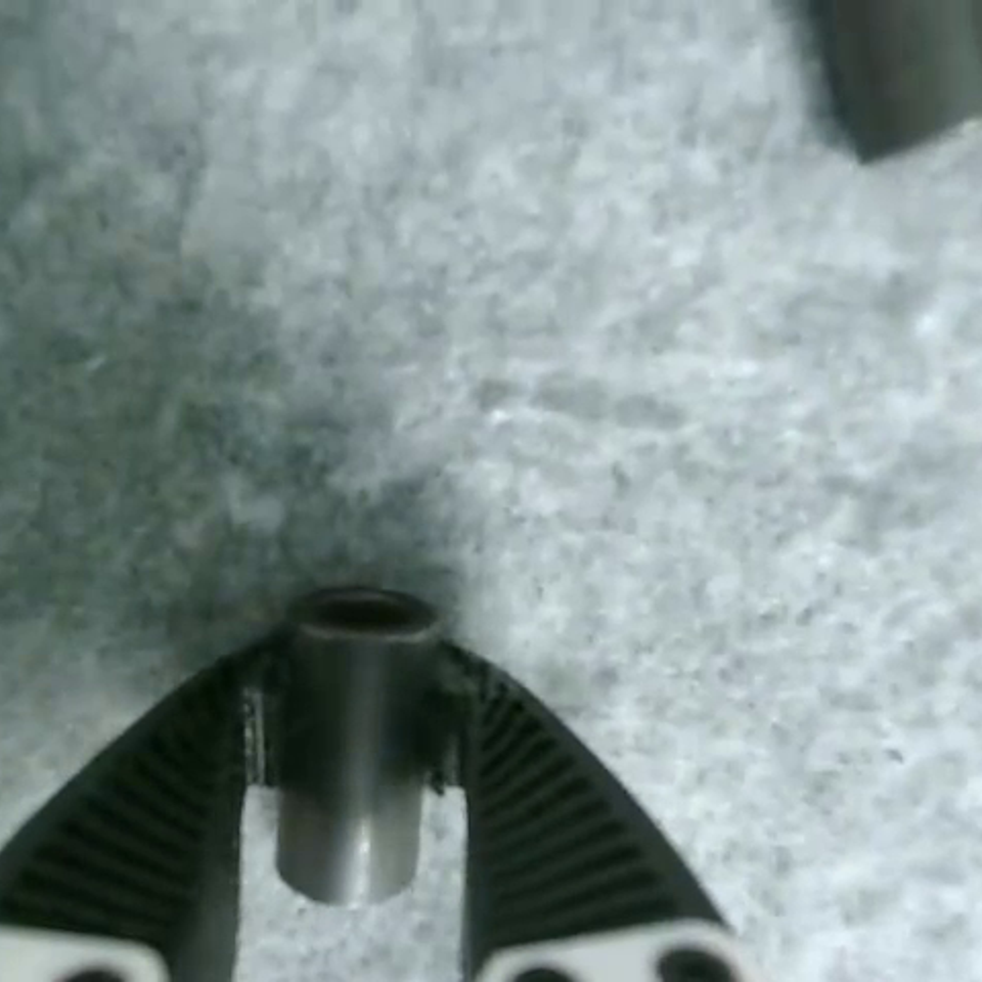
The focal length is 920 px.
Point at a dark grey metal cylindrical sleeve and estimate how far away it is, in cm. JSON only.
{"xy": [363, 645], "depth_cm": 10.0}
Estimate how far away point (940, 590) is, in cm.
12.3
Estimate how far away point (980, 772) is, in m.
0.126
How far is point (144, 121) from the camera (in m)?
0.109
